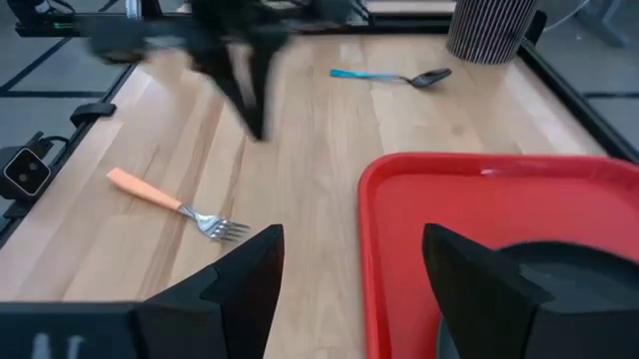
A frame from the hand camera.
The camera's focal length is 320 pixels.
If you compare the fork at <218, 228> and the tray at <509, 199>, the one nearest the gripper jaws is the fork.
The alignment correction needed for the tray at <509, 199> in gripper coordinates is 20.2 cm right and 9.1 cm down.
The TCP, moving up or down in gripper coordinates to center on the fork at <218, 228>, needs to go 10.9 cm down.
